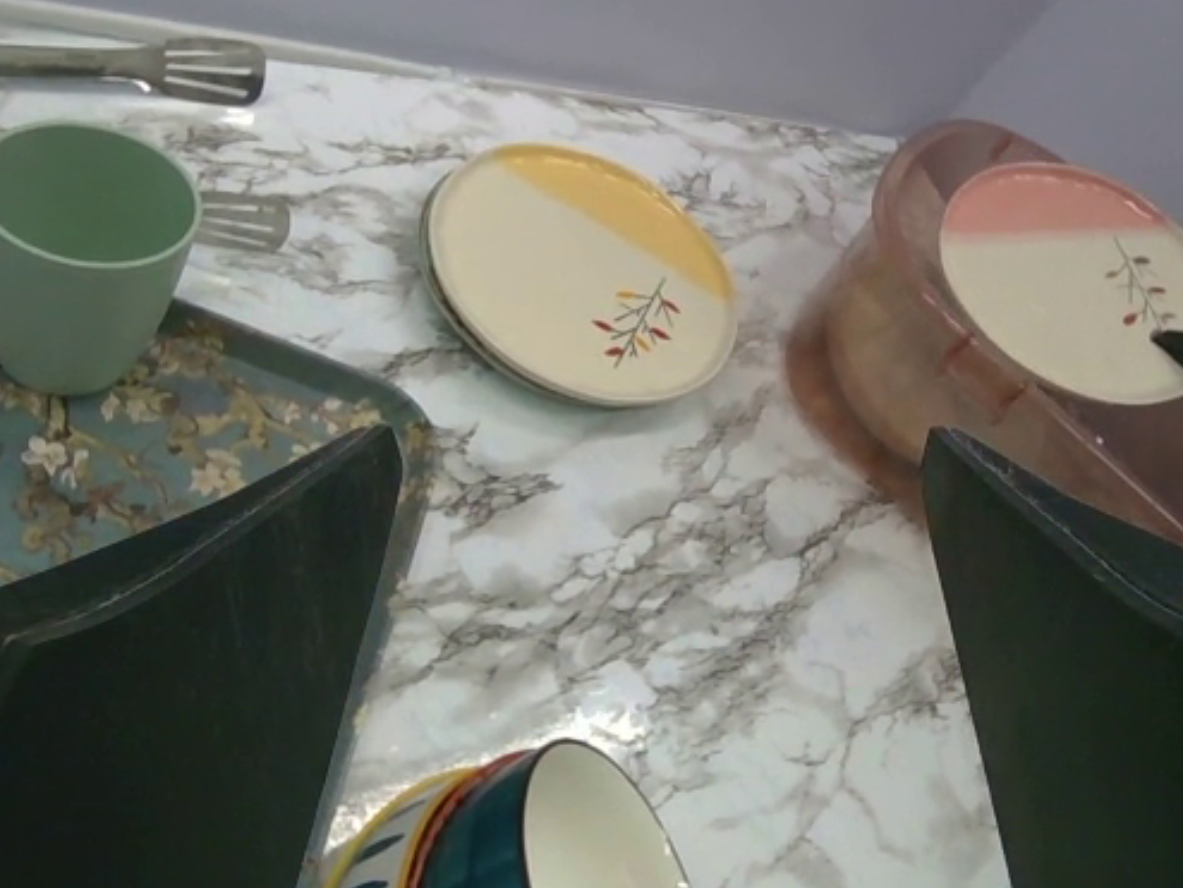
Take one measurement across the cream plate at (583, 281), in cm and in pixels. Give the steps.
Real span: about 20.5 cm
Edges: (439, 191), (723, 361)
Apparent span = sqrt((723 - 439)^2 + (361 - 191)^2) = 331 px
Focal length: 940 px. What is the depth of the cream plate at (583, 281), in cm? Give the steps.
Depth = focal length * real span / apparent span = 940 * 20.5 / 331 = 58.2 cm
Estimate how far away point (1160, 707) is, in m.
0.07
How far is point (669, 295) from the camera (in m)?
0.62
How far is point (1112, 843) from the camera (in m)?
0.08
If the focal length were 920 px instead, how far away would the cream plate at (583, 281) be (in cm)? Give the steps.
Depth = focal length * real span / apparent span = 920 * 20.5 / 331 = 57.0 cm
